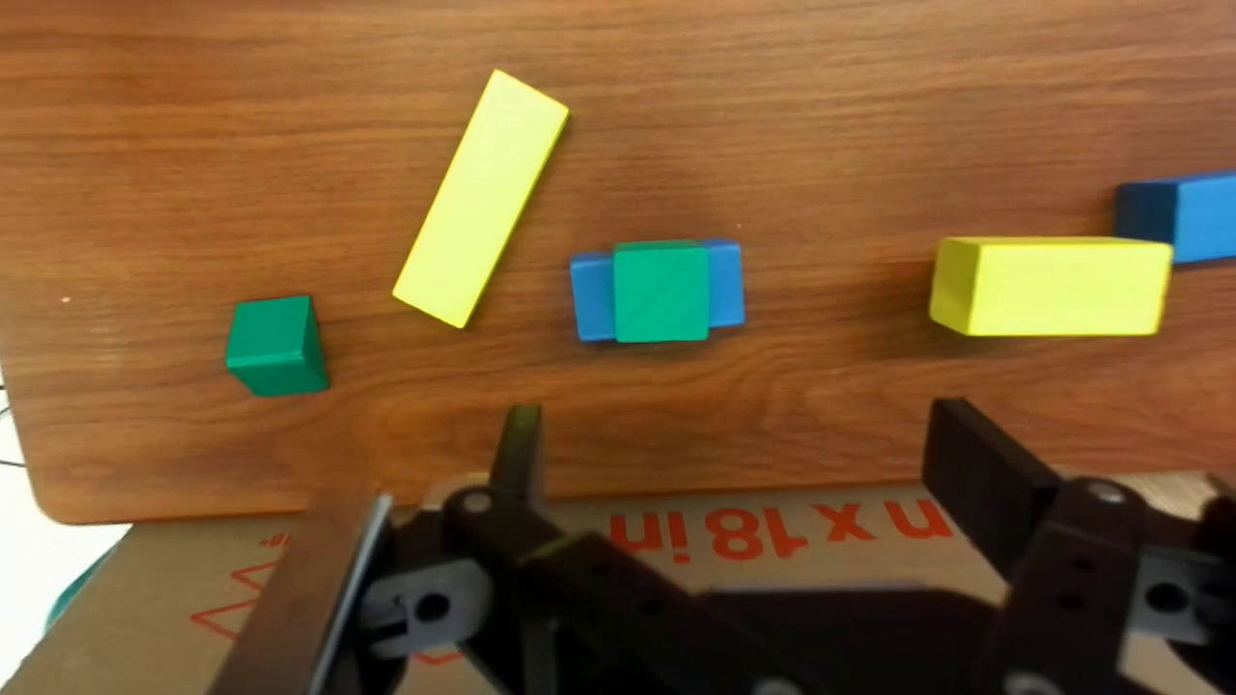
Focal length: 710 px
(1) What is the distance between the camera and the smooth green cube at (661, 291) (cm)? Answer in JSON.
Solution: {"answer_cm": 22.4}
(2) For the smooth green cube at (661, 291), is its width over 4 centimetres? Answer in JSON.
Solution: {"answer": false}
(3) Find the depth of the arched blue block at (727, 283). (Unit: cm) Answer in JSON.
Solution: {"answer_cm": 24.9}
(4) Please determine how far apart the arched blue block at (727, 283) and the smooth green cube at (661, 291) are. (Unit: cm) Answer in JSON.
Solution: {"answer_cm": 3.5}
